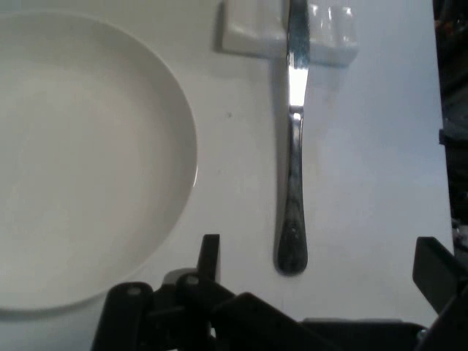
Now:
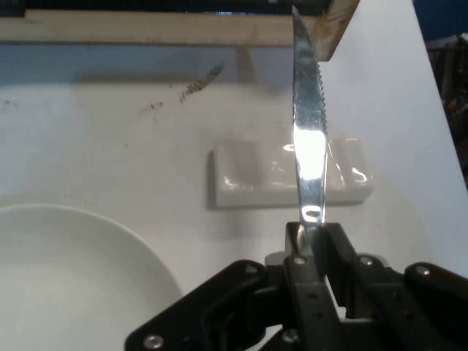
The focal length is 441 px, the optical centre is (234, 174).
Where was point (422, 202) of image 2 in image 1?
[398, 73]
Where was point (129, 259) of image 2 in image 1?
[146, 73]
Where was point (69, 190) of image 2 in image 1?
[96, 15]
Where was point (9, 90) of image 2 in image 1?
out of view
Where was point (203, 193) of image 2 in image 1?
[211, 37]
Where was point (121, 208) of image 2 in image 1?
[140, 37]
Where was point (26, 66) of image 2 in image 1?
out of view
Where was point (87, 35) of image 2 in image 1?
out of view
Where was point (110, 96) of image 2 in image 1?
out of view
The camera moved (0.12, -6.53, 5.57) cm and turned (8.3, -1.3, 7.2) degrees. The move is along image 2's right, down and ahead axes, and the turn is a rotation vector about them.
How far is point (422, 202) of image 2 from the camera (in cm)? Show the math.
Same point in image 1: (398, 73)
Lens distortion: small
Corrected for the turn = (398, 73) rotated by (-8.3, 1.3, -7.2) degrees = (395, 118)
Parallax in y = 118 - 202 = -84 px
Pixels from centre = 118 - 174 = -56 px
Depth = (focal length * move down - pixels from centre * move ahead) / parallax = (441 * (-6.53) - (-56) * 5.57) / (-84) = (-2879.73 - (-311.92)) / (-84) = -2567.81 / (-84) = 30.6 cm
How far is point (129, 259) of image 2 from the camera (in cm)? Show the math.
Same point in image 1: (146, 73)
Lens distortion: small
Corrected for the turn = (146, 73) rotated by (-8.3, 1.3, -7.2) degrees = (150, 149)
Parallax in y = 149 - 259 = -110 px
Pixels from centre = 149 - 174 = -25 px
Depth = (focal length * move down - pixels from centre * move ahead) / parallax = (441 * (-6.53) - (-25) * 5.57) / (-110) = (-2879.73 - (-139.25)) / (-110) = -2740.48 / (-110) = 24.9 cm
